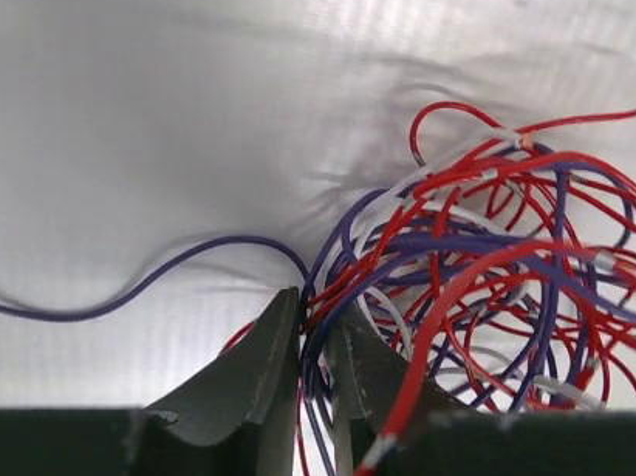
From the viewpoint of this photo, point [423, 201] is 14.5 centimeters away.
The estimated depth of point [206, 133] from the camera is 13.6 centimeters.
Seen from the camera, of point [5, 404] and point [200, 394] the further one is point [5, 404].
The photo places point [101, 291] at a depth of 15.1 centimeters.
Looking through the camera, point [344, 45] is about 13.2 centimeters away.
